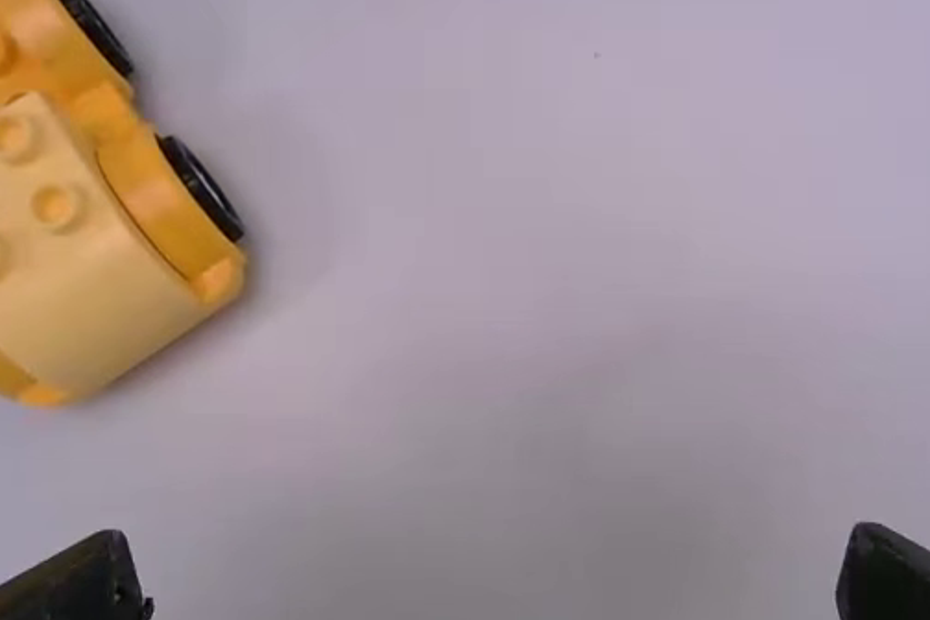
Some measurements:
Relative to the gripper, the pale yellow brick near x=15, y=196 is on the left.
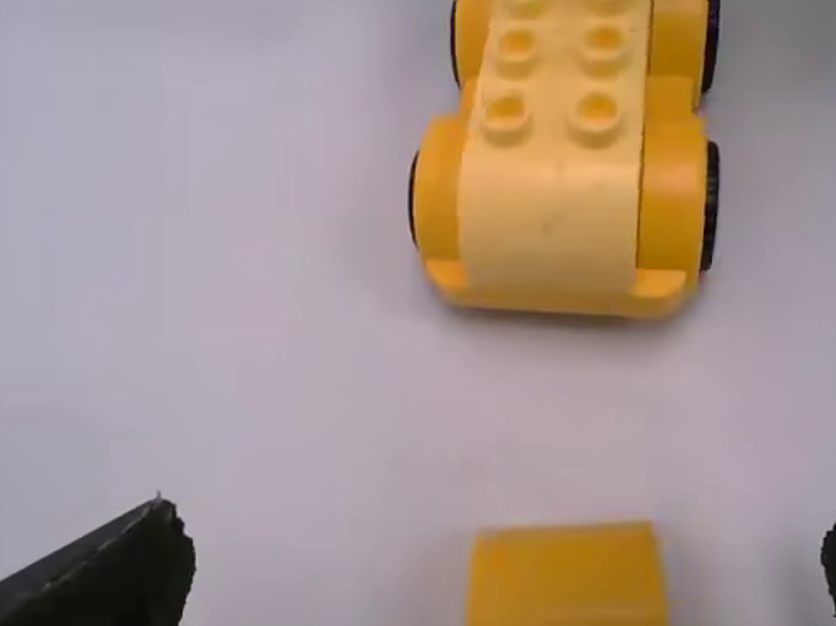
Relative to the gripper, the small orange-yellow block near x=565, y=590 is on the right.
